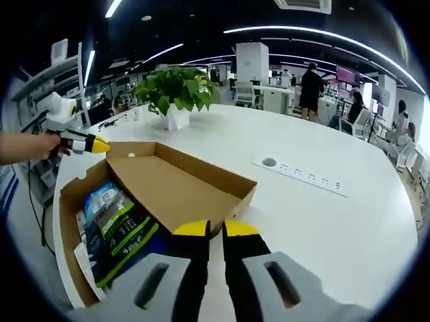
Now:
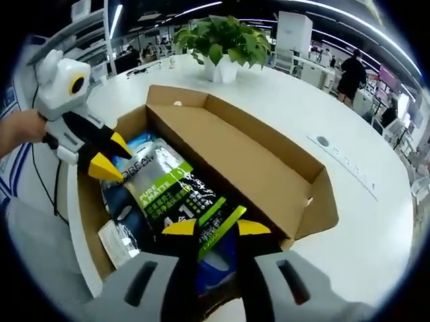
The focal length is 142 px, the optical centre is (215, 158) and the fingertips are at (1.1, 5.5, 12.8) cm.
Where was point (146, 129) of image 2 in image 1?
[109, 178]
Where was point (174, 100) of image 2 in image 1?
[128, 152]
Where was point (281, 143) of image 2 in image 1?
[212, 173]
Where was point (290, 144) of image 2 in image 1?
[220, 173]
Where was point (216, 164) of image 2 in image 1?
[143, 199]
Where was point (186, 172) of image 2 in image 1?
[130, 207]
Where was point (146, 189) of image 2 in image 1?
[107, 222]
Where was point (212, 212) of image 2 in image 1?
[137, 230]
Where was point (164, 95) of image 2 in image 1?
[119, 150]
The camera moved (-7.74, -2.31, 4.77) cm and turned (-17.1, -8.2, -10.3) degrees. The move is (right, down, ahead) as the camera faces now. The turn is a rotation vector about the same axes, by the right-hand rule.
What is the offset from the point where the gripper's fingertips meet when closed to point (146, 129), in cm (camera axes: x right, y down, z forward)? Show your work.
Match in image 1: (109, 178)
Lens distortion: too large to triangulate
Depth: about 25.6 cm
Right of the camera: about -13.7 cm
Down from the camera: about -5.8 cm
Offset = (right, down, depth) - fingertips = (-13.7, -5.8, 25.6) - (1.1, 5.5, 12.8) = (-14.8, -11.3, 12.8) cm
Between the fingers? no
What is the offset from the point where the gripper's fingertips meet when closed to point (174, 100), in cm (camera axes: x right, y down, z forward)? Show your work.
Match in image 1: (128, 152)
Lens distortion: too large to triangulate
Depth: about 27.0 cm
Right of the camera: about -8.6 cm
Down from the camera: about -12.2 cm
Offset = (right, down, depth) - fingertips = (-8.6, -12.2, 27.0) - (1.1, 5.5, 12.8) = (-9.7, -17.7, 14.2) cm
Between the fingers? no
